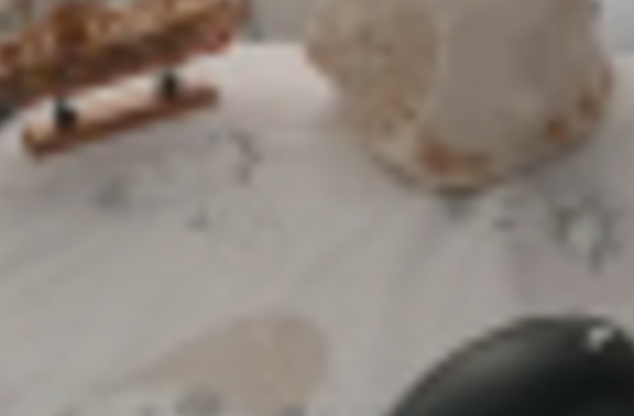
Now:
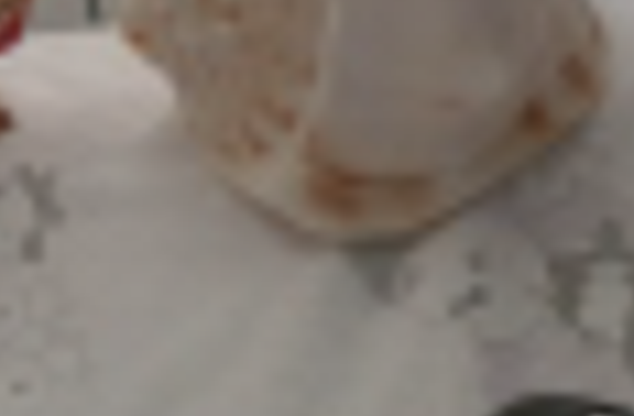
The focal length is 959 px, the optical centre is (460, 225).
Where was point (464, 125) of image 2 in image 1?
[512, 129]
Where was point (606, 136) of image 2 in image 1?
[602, 145]
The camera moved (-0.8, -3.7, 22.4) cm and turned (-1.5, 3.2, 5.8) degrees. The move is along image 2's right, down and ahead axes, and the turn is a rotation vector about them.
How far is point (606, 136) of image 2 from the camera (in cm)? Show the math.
Same point in image 1: (602, 145)
Lens distortion: small
Corrected for the turn = (602, 145) rotated by (1.5, -3.2, -5.8) degrees = (538, 109)
Disparity in x = 538 - 606 = -68 px
Pixels from centre = 538 - 460 = 78 px
Depth = (focal length * move right - pixels from centre * move ahead) / disparity = (959 * (-0.8) - 78 * 22.4) / (-68) = (-767.2 - 1747.2) / (-68) = -2514.4 / (-68) = 37.0 cm
